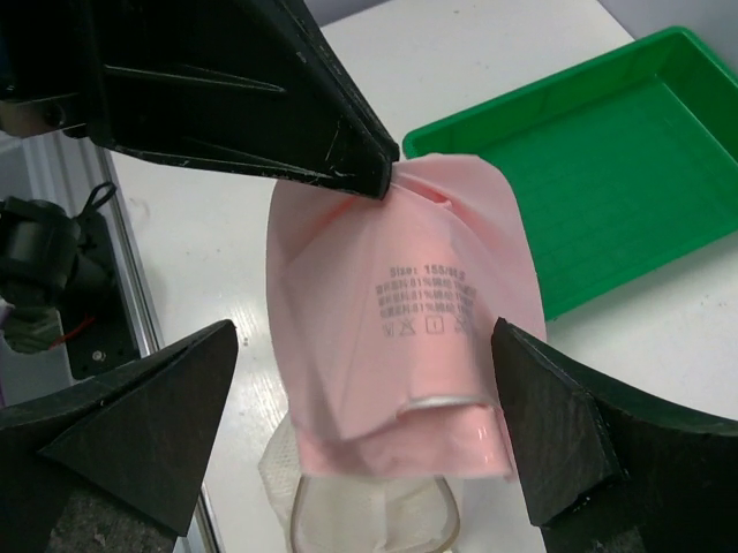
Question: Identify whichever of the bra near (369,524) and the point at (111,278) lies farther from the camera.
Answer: The point at (111,278)

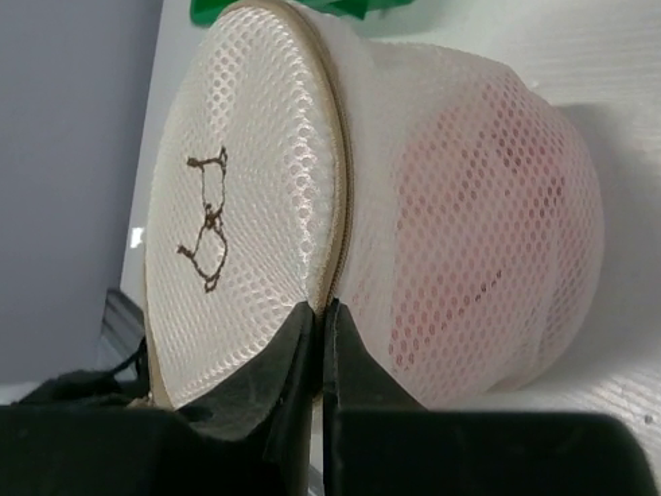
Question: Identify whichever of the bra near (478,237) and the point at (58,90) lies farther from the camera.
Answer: The point at (58,90)

